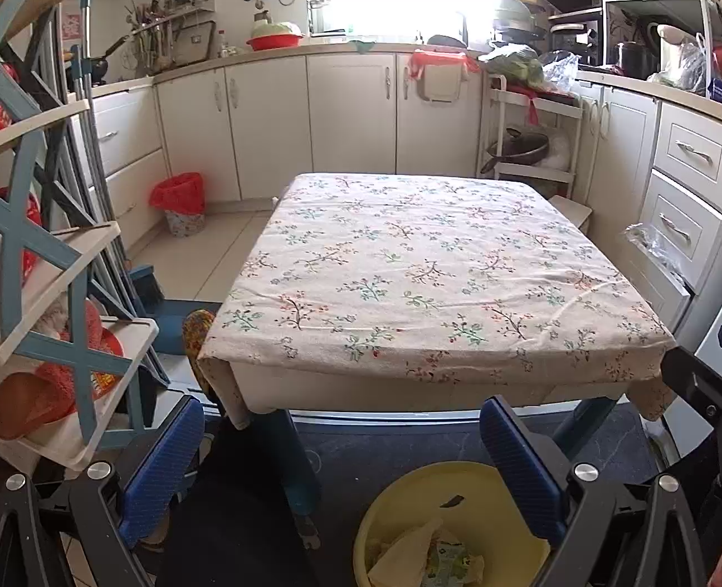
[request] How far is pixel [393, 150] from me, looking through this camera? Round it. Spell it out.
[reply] one hundred forty-two centimetres
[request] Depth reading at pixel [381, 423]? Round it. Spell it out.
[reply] sixty-nine centimetres
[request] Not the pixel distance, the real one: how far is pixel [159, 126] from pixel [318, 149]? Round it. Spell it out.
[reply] seventy-nine centimetres
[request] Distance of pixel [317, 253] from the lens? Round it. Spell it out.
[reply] forty-one centimetres
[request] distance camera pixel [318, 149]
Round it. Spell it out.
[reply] one hundred forty-two centimetres
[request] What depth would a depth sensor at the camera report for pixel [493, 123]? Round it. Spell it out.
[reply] one hundred twenty-seven centimetres
